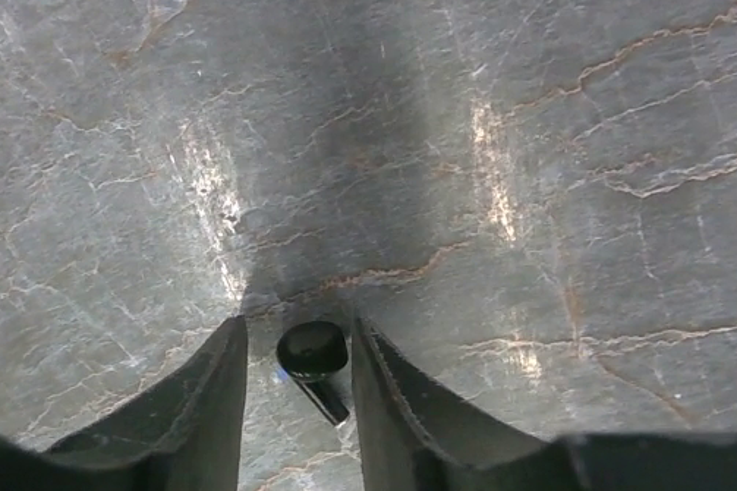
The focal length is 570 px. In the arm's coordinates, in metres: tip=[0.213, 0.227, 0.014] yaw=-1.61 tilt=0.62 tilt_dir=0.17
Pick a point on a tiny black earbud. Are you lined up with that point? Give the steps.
Tiny black earbud: at (312, 353)
Spot straight below the gripper: (300, 331)
Gap right in the image ≈ 0.004 m
Gap up in the image ≈ -0.004 m
Image right, in the arm's axes = (cos(yaw), sin(yaw)) = (cos(-1.61), sin(-1.61)) = (-0.039, -0.999)
Image up, in the arm's axes = (-sin(yaw), cos(yaw)) = (0.999, -0.039)
Move = gap right × image right + gap up × image up = 0.004 × (-0.039, -0.999) + (-0.004) × (0.999, -0.039) = (-0.004, -0.004) m
Goal = tip + move = (0.213, 0.227) + (-0.004, -0.004) = (0.209, 0.223) m
Distance to move = √((-0.004)² + (-0.004)²) = 0.006 m
Lined up (within 0.02 m)? 0.006 < 0.02, so yes
